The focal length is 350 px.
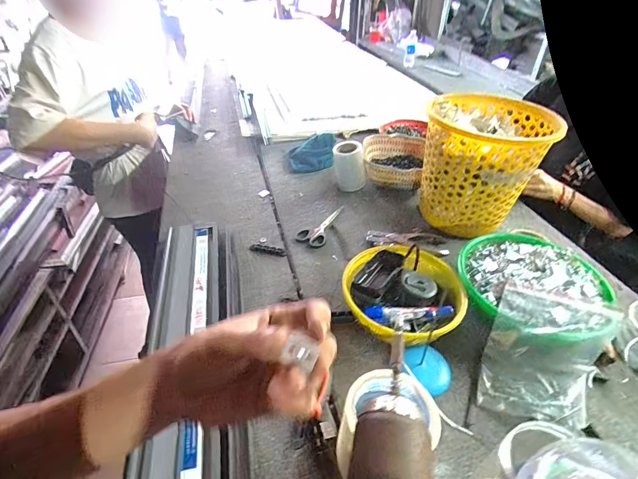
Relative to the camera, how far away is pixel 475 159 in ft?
2.079

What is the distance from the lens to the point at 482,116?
76.4 centimetres

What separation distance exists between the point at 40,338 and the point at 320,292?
1.256m

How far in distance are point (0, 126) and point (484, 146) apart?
198.7 cm

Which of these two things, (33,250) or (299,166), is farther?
(33,250)

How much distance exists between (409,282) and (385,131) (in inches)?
26.75

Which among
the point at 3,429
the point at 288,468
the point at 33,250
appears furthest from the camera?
the point at 33,250

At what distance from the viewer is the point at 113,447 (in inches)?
10.36

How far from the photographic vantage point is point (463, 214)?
72.9 centimetres

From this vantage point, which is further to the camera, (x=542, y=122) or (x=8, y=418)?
(x=542, y=122)

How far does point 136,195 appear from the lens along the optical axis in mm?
1137

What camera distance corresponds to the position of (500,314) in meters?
0.511

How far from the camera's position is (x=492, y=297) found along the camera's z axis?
0.543 metres

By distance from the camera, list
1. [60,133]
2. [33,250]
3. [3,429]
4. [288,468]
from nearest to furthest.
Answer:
[3,429] < [288,468] < [60,133] < [33,250]

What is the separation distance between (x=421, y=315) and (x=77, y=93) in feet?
3.214

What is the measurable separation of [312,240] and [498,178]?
1.251ft

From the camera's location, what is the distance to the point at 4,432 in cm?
27.3

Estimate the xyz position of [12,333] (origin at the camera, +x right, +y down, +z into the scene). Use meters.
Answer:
(-1.111, 0.340, 1.265)

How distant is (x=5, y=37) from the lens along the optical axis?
1.379 m

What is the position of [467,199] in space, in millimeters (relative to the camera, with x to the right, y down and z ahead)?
(298, -80, 702)

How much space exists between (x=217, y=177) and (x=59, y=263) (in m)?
0.822

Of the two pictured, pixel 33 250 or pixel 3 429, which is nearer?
pixel 3 429

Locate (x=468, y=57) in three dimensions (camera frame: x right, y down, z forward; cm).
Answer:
(98.4, -119.6, 229.8)
